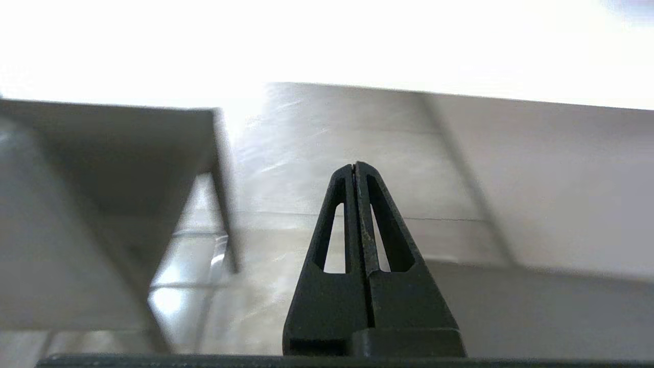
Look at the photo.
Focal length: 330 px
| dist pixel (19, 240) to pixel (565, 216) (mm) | 1061 |
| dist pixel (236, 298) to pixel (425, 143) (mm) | 1146 |
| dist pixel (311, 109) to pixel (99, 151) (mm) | 1340 |
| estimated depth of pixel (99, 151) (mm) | 482 |
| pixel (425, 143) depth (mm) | 1641 |
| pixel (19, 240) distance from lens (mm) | 233 |
